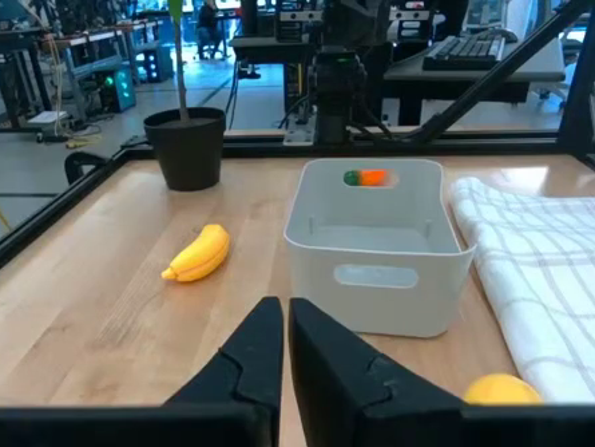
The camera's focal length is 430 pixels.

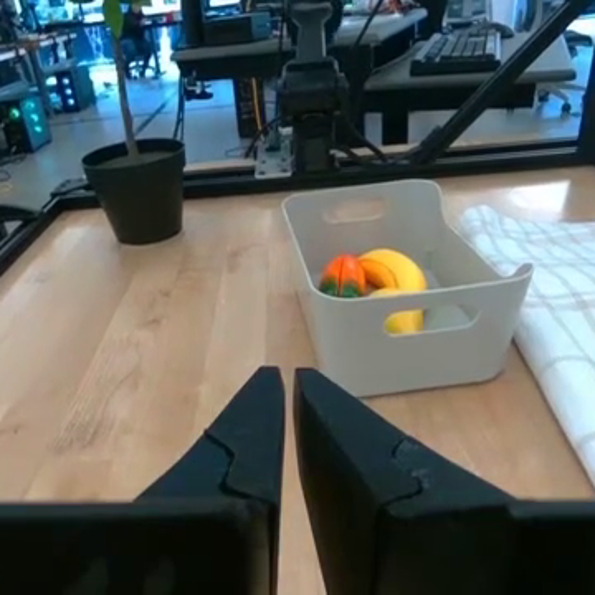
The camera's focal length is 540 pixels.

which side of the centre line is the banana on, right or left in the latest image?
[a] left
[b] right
b
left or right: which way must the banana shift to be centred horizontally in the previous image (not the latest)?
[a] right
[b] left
a
